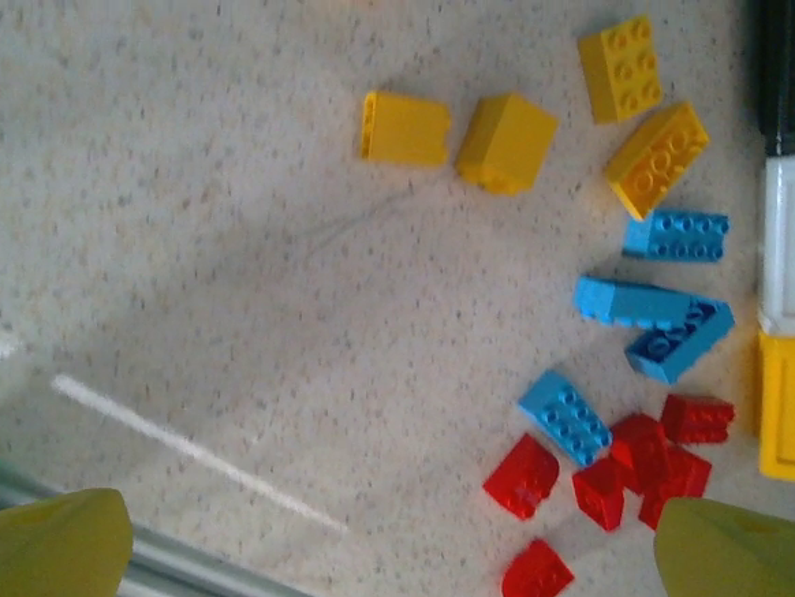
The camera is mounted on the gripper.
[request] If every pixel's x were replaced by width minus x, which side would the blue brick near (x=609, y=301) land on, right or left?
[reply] left
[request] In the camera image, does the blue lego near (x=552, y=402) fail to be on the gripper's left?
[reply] yes
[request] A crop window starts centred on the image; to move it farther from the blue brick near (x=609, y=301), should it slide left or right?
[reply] left
